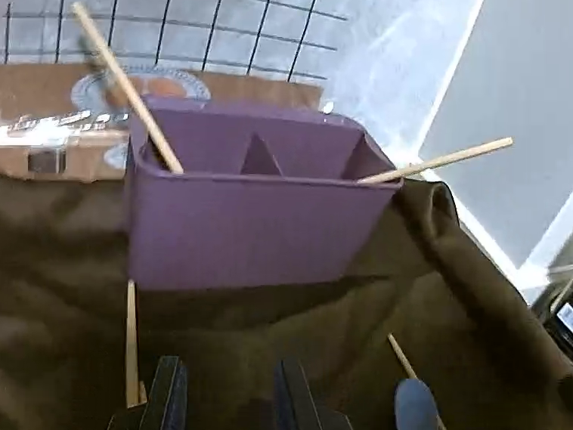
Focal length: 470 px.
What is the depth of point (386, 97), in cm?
44.0
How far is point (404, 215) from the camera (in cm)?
44.9
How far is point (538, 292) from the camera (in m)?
0.383
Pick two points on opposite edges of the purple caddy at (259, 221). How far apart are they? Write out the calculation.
True span: about 13.7 cm
Opposite edges: (254, 286), (268, 106)
Span in the image = sqrt((268 - 254)^2 + (286 - 106)^2) = 181 px
